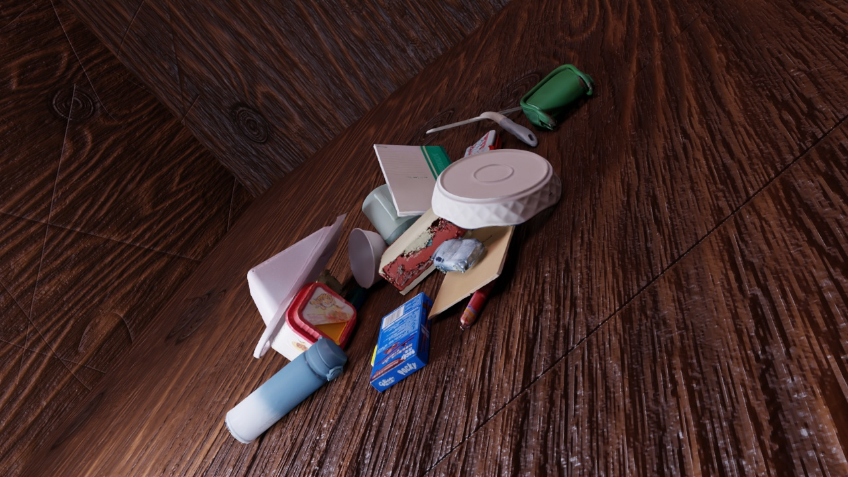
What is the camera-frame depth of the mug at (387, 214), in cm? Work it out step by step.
Edges: (368, 194), (405, 231)
True span across the line of sight ~ 9.8 cm
Apparent span = sqrt((405 - 368)**2 + (231 - 194)**2) = 52 px
Focal length ~ 610 px
Depth = focal length * true span / apparent span = 610 * 9.8 / 52 = 115.0 cm
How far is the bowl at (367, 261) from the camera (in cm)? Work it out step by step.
Edges: (366, 230), (366, 288)
True span across the line of sight ~ 11.3 cm
Apparent span = 288 - 230 = 58 px
Depth = focal length * true span / apparent span = 610 * 11.3 / 58 = 118.8 cm
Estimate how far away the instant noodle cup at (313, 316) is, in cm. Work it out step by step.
Edges: (335, 292), (289, 360)
True span across the line of sight ~ 14.7 cm
Apparent span = sqrt((335 - 289)**2 + (360 - 292)**2) = 82 px
Depth = focal length * true span / apparent span = 610 * 14.7 / 82 = 109.4 cm
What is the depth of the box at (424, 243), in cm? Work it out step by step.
Edges: (388, 281), (448, 221)
True span across the line of sight ~ 14.7 cm
Apparent span = sqrt((448 - 388)**2 + (281 - 221)**2) = 85 px
Depth = focal length * true span / apparent span = 610 * 14.7 / 85 = 105.5 cm
